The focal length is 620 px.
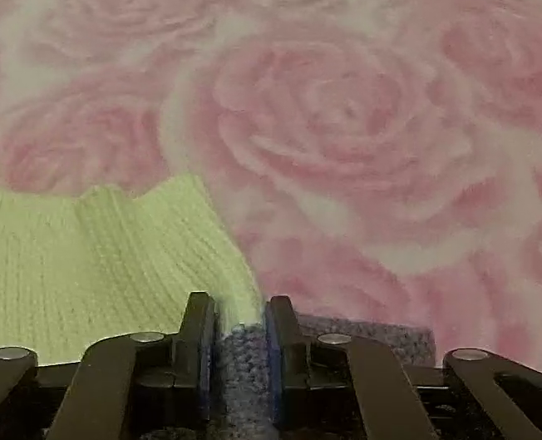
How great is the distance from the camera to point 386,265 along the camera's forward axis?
0.201 m

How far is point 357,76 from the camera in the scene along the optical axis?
27.3 centimetres

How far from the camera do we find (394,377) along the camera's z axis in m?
0.087

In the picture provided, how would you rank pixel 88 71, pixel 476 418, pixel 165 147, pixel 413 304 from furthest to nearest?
pixel 88 71
pixel 165 147
pixel 413 304
pixel 476 418

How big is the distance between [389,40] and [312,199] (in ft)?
0.379

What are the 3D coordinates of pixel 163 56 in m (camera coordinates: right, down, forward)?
(-0.053, -0.081, 0.294)

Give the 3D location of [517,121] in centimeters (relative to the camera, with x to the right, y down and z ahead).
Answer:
(10.5, -4.0, 24.6)

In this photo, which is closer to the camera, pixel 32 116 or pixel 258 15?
pixel 32 116

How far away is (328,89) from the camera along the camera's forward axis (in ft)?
0.880

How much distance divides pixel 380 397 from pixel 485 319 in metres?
0.115

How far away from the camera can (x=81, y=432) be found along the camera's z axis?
0.070 meters

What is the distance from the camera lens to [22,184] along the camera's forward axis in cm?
23.9

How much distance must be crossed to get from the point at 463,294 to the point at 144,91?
169 mm

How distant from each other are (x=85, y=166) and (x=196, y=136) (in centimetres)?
4.8

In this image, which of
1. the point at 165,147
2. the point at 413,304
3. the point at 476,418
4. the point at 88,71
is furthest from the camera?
the point at 88,71

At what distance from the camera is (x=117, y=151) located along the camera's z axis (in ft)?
0.817

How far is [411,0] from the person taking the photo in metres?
0.321

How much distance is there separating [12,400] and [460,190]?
7.13 inches

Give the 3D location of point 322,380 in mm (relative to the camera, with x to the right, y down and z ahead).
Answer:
(8, 25, 95)

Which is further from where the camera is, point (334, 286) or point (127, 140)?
point (127, 140)

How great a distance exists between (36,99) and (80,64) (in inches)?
1.28

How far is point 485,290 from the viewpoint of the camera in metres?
0.190

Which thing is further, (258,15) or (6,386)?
(258,15)
